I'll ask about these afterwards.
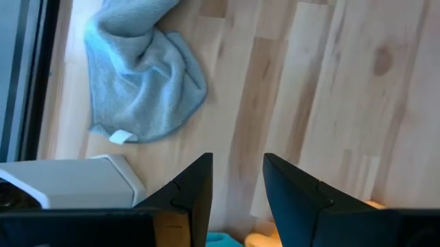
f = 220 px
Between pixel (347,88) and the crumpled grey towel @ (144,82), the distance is 257 mm.
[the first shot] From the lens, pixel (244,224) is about 294 mm away.
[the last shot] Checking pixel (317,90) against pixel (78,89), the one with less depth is pixel (317,90).
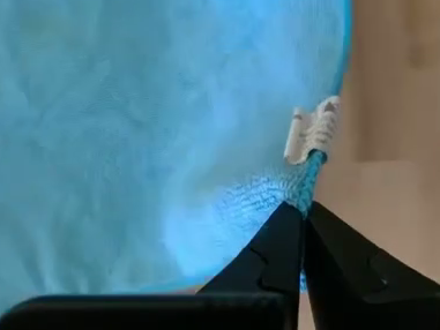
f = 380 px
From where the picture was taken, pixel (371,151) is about 271 mm away.
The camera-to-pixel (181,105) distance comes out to 270 mm.
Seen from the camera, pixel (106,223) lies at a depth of 278 mm.
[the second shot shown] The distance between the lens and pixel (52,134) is 288 mm.
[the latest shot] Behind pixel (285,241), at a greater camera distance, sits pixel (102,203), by 203 mm.
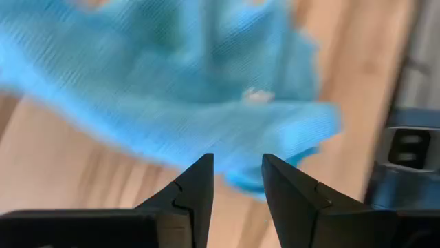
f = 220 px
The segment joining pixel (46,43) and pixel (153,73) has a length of 64 mm.
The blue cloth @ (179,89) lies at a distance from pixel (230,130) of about 50 mm.
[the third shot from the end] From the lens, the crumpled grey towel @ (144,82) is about 302 mm away.
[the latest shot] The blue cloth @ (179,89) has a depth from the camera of 169 mm.
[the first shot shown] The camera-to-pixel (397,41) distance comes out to 248 mm.
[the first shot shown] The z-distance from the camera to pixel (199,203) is 68 mm.
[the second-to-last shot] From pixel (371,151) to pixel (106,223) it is 200 mm.
